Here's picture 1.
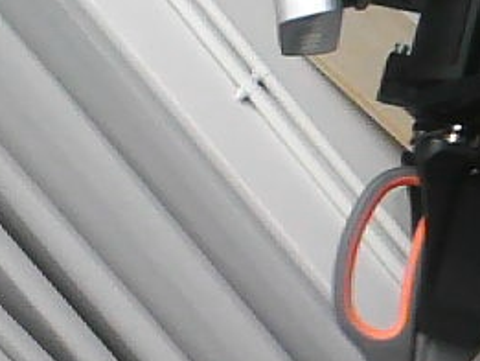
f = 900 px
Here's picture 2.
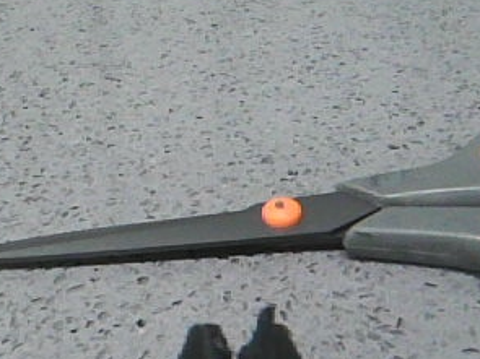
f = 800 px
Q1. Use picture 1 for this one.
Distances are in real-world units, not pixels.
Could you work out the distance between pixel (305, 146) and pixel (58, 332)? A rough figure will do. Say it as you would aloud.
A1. twenty inches

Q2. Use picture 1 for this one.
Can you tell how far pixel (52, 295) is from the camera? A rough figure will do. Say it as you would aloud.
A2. thirty-three inches

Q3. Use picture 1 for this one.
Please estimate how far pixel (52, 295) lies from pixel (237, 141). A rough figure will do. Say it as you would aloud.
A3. seventeen inches

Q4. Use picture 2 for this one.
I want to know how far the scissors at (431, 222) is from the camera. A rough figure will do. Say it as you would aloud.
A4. eight inches

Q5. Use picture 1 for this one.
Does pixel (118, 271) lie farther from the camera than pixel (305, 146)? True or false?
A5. false

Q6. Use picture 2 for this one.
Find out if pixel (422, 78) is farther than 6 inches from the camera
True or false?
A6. true

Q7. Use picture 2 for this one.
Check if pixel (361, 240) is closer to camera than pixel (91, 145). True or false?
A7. true

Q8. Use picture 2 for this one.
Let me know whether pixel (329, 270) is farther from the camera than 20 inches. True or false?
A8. false

